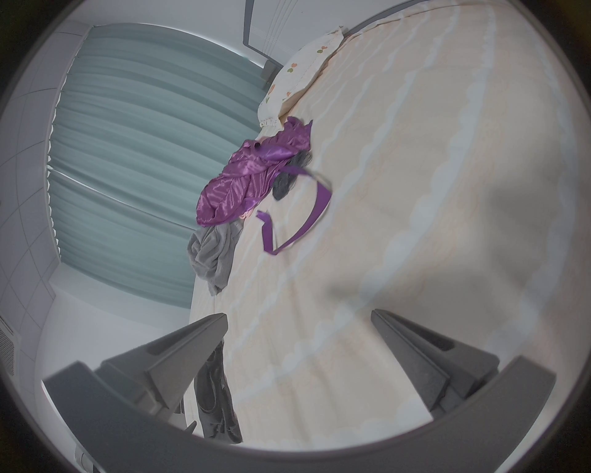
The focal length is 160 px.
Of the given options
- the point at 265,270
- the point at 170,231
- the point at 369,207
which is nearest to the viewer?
the point at 369,207

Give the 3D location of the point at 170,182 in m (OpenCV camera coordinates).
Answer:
(-1.173, -0.506, 1.225)

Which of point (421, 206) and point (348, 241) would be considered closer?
point (421, 206)

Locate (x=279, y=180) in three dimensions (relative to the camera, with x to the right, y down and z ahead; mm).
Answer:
(-27, -92, 254)

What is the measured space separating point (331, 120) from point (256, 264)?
254mm

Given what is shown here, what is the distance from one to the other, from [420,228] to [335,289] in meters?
0.074

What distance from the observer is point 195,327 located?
0.209 ft

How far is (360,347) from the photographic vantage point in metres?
0.086

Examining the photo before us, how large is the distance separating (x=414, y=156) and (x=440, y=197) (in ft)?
0.133

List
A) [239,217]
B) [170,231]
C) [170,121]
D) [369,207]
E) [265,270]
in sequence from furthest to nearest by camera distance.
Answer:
[170,231] > [170,121] > [239,217] > [265,270] > [369,207]

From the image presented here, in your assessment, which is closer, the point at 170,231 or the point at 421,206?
the point at 421,206

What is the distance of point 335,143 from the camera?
0.584ft

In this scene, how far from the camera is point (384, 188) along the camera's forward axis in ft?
0.361

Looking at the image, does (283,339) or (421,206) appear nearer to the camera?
(421,206)

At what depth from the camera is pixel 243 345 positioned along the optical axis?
0.205 m

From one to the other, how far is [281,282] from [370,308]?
0.359 ft

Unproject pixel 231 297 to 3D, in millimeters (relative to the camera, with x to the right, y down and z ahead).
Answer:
(-130, 126, 303)

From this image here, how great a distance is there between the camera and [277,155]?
0.272 m

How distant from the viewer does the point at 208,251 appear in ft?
1.219

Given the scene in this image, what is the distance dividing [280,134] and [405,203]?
0.965 ft

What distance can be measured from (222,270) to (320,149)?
33.0 cm

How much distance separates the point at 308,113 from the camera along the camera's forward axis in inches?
11.71

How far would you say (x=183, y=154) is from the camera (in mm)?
1131
